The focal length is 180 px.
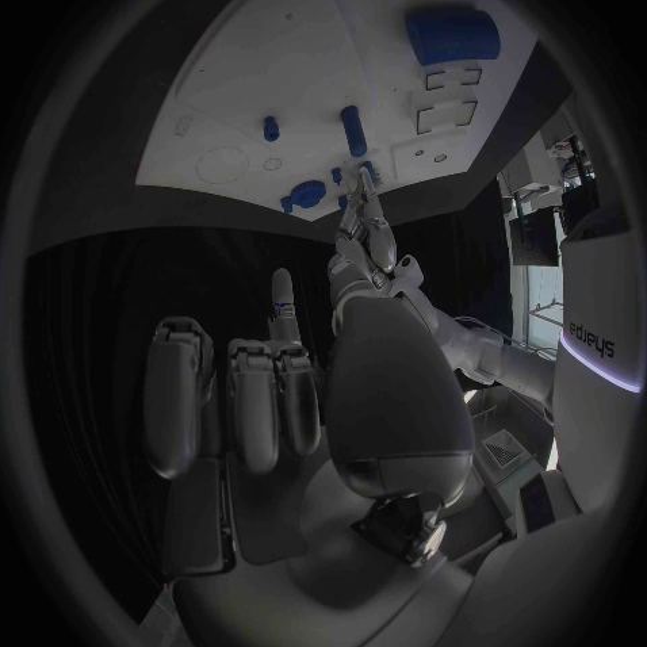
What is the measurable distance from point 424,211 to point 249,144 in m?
0.619

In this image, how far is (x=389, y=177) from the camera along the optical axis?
28.8 centimetres

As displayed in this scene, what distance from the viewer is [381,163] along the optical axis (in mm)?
236

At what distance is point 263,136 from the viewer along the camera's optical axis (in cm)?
12.7

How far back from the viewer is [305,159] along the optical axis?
0.656ft

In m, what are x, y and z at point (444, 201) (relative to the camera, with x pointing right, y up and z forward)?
(0.380, 0.305, 0.446)

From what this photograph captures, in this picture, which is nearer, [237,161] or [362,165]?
[237,161]

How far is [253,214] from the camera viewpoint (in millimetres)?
321

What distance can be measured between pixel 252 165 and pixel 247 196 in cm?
7.4

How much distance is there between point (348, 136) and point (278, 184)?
15.3 centimetres

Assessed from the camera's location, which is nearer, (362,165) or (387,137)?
(387,137)

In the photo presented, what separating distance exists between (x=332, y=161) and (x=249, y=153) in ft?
0.386

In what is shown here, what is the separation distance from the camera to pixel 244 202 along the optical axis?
26.1cm

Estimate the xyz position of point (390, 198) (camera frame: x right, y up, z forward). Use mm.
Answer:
(169, 251, 397)

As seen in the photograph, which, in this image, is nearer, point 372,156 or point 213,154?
point 213,154

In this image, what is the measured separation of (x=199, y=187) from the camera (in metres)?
0.176

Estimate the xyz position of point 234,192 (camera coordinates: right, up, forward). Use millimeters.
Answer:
(-131, 156, 223)

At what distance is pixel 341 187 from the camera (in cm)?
30.5

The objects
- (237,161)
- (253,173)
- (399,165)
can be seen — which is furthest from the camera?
(399,165)

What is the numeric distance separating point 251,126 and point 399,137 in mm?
187

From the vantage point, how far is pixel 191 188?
0.558 feet

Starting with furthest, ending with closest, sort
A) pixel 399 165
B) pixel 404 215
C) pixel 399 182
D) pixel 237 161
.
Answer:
pixel 404 215, pixel 399 182, pixel 399 165, pixel 237 161

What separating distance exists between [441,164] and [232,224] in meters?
0.412
